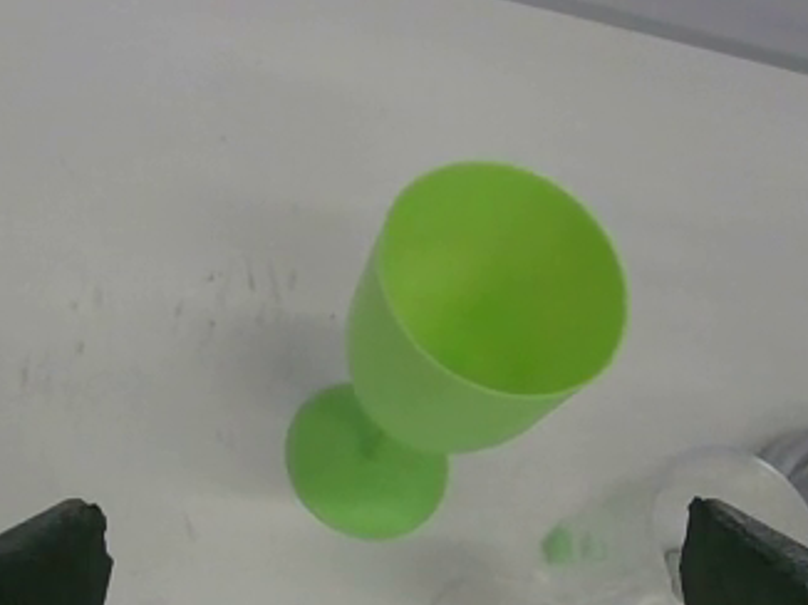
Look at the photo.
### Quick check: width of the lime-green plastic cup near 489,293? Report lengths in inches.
~2.9 inches

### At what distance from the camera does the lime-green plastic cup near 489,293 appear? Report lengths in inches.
~14.1 inches

